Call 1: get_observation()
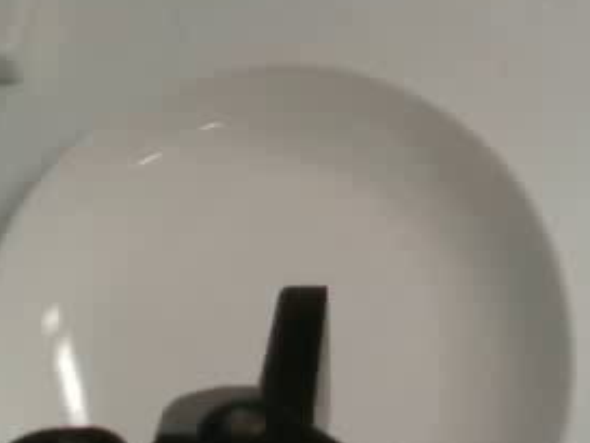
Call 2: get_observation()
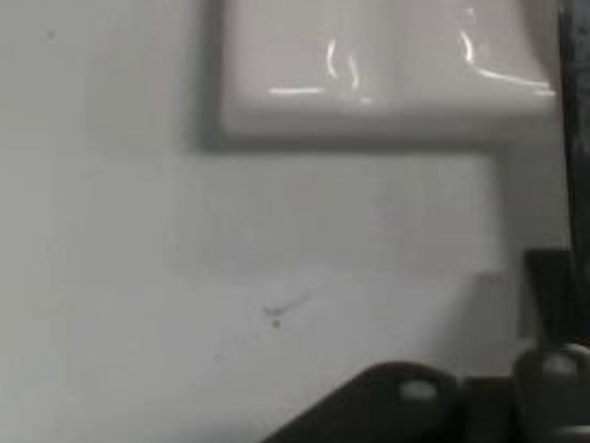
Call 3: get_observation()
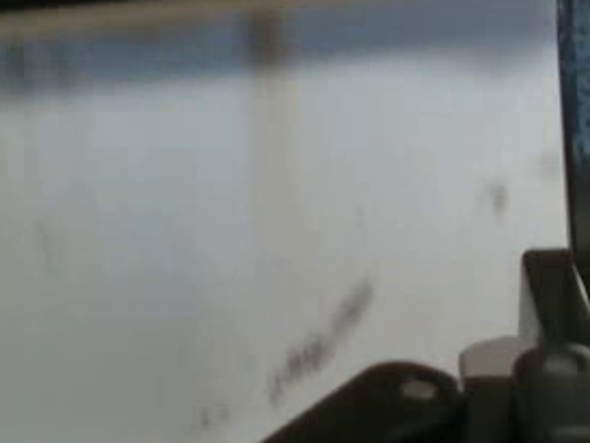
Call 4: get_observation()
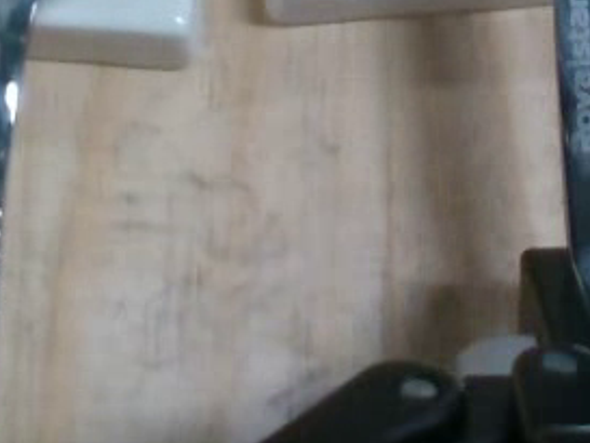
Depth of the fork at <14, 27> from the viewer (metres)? 0.215m
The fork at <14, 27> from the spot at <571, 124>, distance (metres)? 0.094m
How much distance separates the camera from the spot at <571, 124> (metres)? 0.178m
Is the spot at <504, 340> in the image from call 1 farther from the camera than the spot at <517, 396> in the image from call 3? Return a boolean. true
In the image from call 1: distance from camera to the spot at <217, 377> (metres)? 0.418m
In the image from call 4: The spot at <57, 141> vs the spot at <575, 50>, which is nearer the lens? the spot at <575, 50>
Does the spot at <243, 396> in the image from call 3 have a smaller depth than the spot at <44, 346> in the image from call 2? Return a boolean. false
